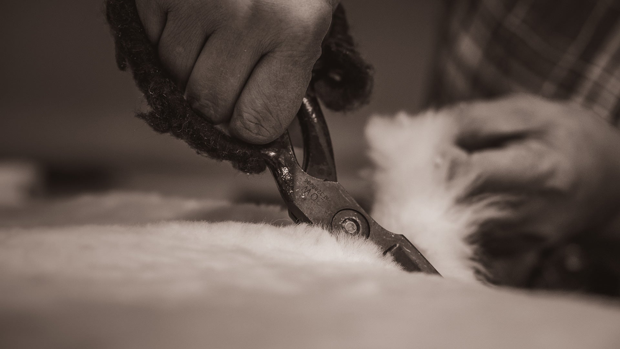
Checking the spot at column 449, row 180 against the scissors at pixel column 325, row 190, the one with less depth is the scissors at pixel column 325, row 190.
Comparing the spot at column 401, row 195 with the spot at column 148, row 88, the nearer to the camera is the spot at column 148, row 88.
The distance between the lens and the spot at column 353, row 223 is 27.1 cm.
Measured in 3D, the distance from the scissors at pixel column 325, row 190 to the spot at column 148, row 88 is 9.7 cm.
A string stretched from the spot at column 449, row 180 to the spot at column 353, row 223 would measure 8.3 cm.
